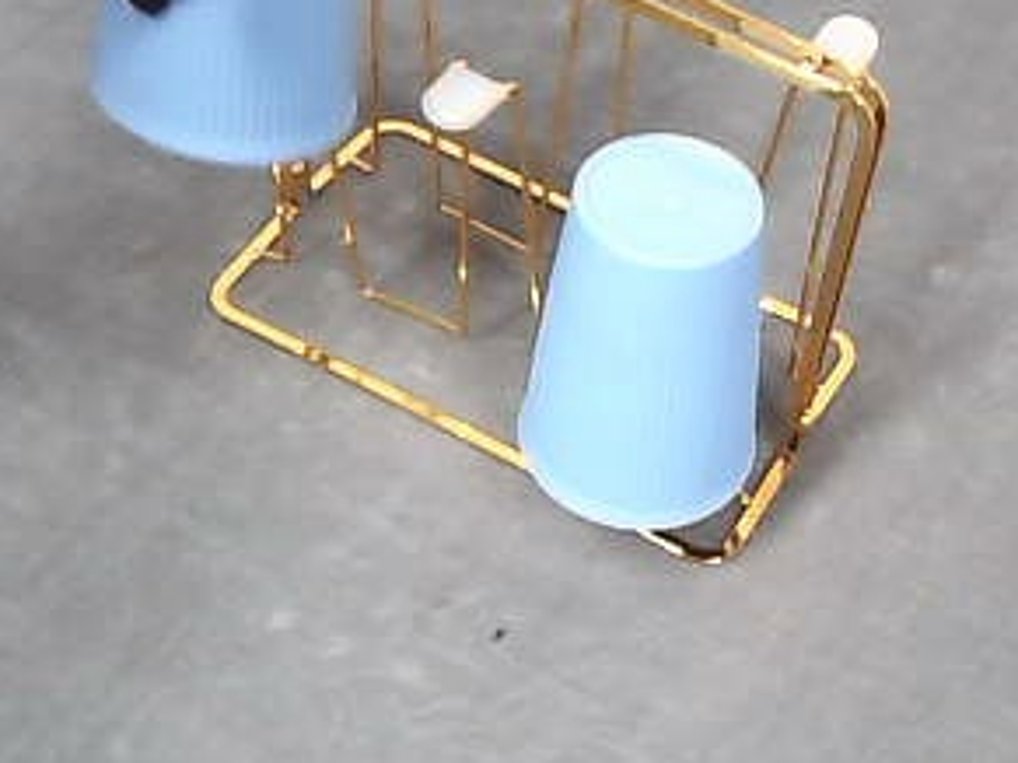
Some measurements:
The maximum extent of the cup @ (641, 435) is roughly 12.5 cm.
The cup @ (641, 435) is roughly 6.7 cm across.
The z-distance from the camera to the cup @ (641, 435) is 49.0 cm.
